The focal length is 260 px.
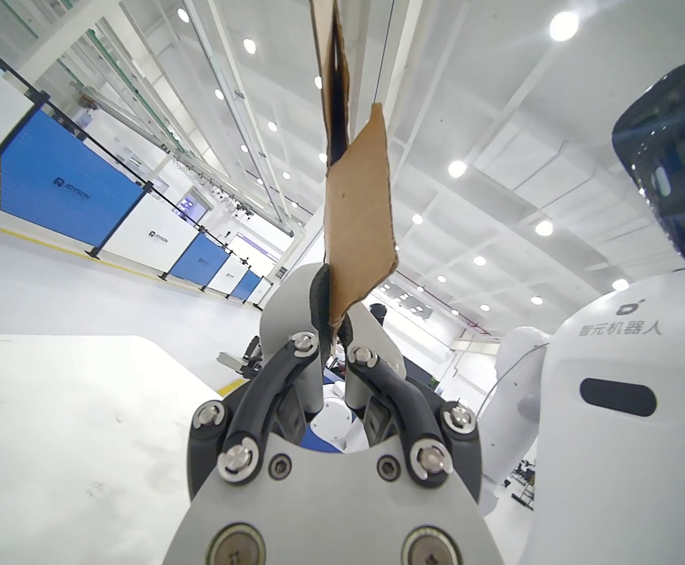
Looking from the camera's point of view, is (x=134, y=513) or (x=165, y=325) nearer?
(x=134, y=513)

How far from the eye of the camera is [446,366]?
254.59 inches

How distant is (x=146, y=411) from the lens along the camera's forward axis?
457 millimetres

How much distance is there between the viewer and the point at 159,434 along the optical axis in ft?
1.402

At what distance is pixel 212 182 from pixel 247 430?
7.197 meters

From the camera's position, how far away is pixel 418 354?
6545mm

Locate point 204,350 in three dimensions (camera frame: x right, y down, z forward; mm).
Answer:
(-1428, 683, 2807)

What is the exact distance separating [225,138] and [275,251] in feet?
9.276

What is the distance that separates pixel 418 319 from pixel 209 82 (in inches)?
266.46

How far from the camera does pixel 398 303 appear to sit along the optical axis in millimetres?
6913

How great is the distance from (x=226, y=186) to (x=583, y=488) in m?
7.209

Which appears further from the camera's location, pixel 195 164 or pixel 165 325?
pixel 195 164

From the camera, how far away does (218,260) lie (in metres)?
5.165

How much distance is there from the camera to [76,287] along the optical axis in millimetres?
2117

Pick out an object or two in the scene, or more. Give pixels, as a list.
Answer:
- carton (358, 224)

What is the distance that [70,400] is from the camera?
36.3cm

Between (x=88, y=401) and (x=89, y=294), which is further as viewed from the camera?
(x=89, y=294)

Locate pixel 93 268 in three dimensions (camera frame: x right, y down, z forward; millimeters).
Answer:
(-2677, -234, 2723)
